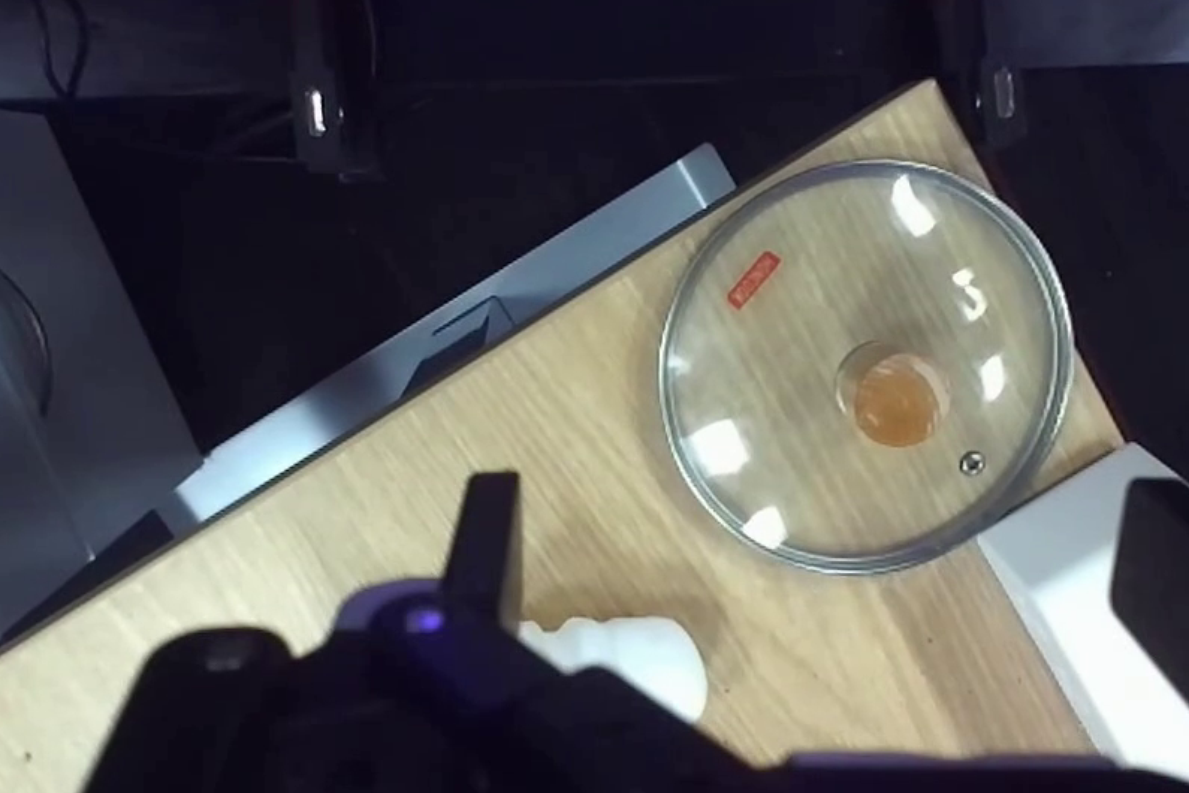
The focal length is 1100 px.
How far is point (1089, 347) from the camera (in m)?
1.38
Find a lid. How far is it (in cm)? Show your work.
Location: (800, 362)
Endpoints: (714, 516), (1014, 216)
Size in pixels = √((1014 − 714)² + (516 − 216)²) = 424 px
Real size ≈ 17.8 cm
Depth = focal length × real size / size in pixels = 1100 × 17.8 / 424 = 46.2 cm
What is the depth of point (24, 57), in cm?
44.0
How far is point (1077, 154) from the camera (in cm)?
132.4
